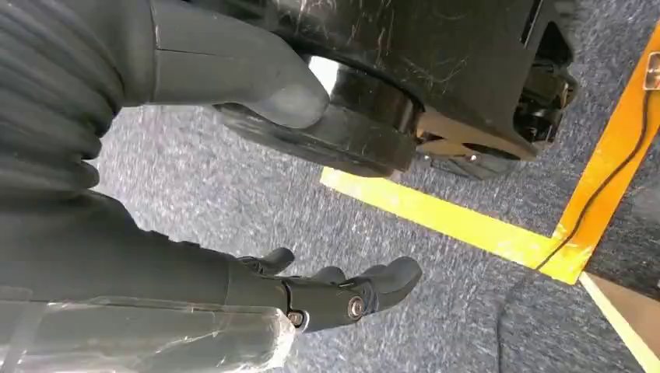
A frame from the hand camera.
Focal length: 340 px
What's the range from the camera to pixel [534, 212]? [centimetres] 61.3 centimetres
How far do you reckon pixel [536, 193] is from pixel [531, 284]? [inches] 6.6 inches
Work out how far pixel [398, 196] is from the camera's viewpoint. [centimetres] 73.6 centimetres
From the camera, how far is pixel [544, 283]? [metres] 0.606 metres
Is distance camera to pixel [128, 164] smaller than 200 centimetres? yes
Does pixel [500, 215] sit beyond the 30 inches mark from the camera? no
